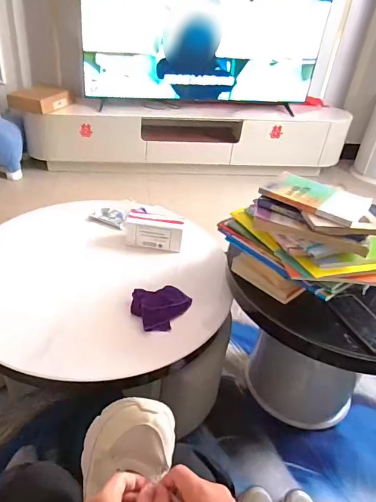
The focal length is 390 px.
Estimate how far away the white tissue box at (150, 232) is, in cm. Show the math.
Endpoints: (123, 224), (182, 234)
True size ~ 18.9 cm
Size in the image = sqrt((182 - 123)**2 + (234 - 224)**2) = 60 px
Distance = focal length * true size / size in the image = 390 * 18.9 / 60 = 122.8 cm
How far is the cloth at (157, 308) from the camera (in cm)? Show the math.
Endpoints: (130, 306), (190, 306)
True size ~ 15.3 cm
Size in the image = 190 - 130 = 60 px
Distance = focal length * true size / size in the image = 390 * 15.3 / 60 = 99.5 cm
